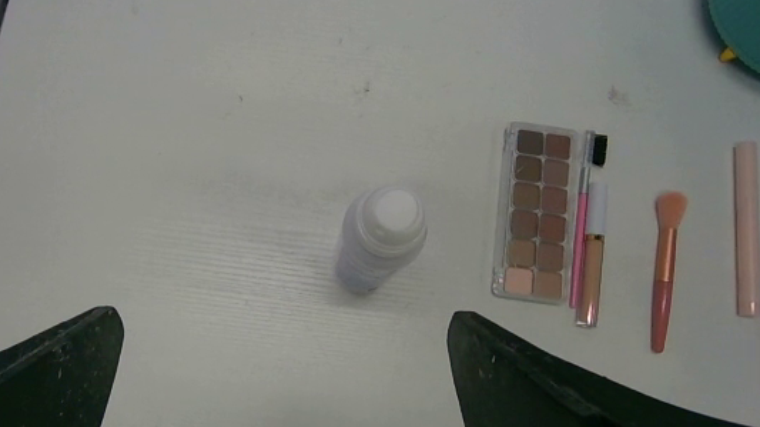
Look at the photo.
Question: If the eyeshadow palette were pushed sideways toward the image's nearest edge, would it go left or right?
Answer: right

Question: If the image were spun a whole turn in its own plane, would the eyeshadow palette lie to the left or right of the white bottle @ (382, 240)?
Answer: right

